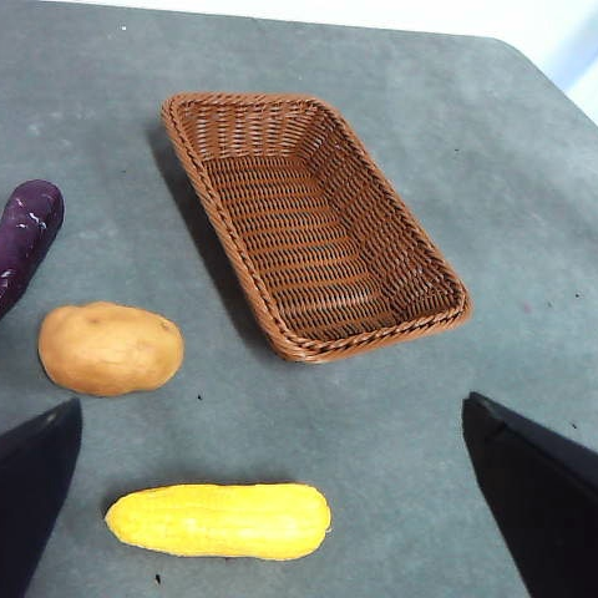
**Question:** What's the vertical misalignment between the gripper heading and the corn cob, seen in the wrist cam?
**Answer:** 16.2 centimeters down

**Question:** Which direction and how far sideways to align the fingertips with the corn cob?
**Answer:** 3.2 centimeters left

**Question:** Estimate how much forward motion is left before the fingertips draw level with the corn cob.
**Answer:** 14.5 centimeters

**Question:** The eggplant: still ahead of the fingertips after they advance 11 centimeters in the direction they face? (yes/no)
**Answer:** yes

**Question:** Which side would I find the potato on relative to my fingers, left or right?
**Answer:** left

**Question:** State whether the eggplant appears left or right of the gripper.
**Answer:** left

